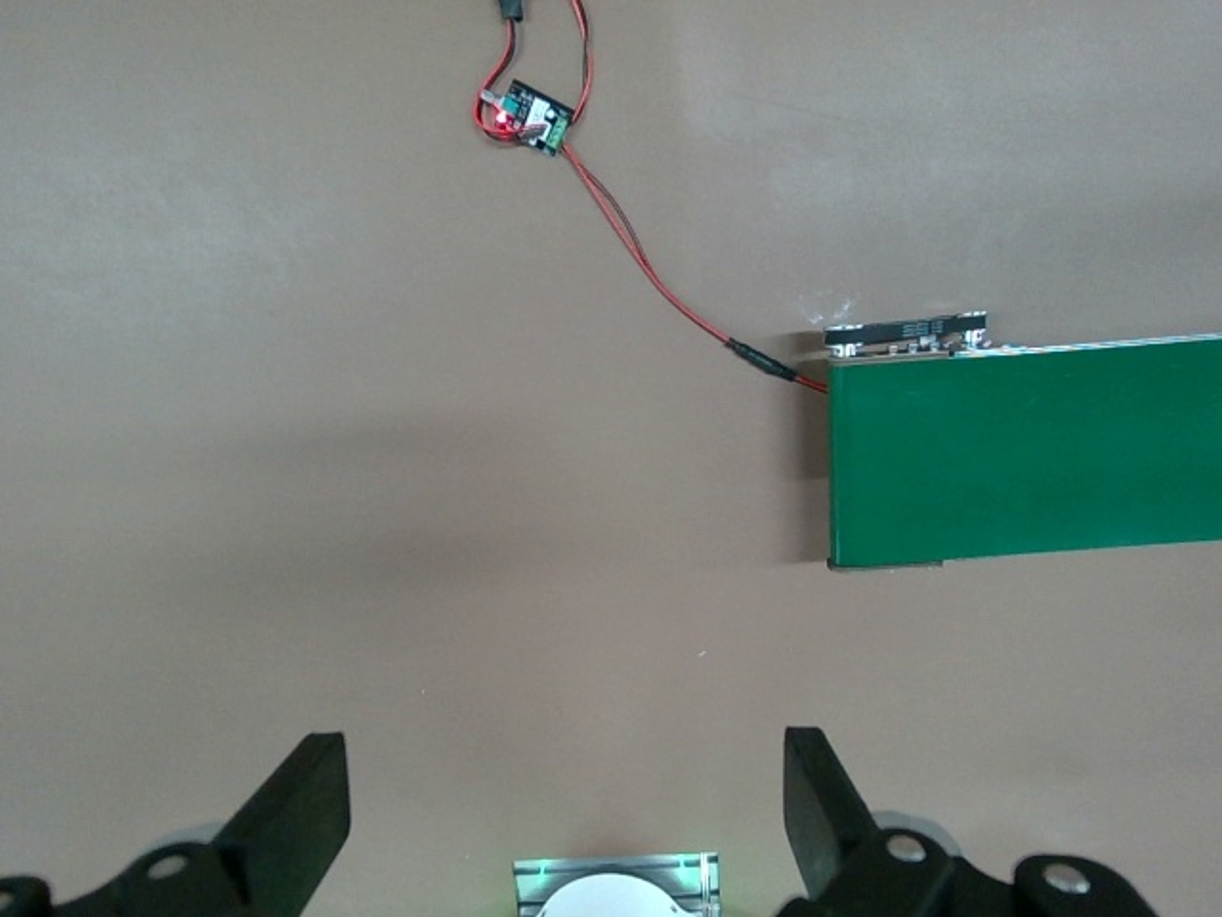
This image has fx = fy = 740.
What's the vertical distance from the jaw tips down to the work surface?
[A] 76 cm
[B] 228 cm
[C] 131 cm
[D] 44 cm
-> [D]
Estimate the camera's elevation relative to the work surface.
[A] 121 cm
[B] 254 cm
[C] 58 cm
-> [C]
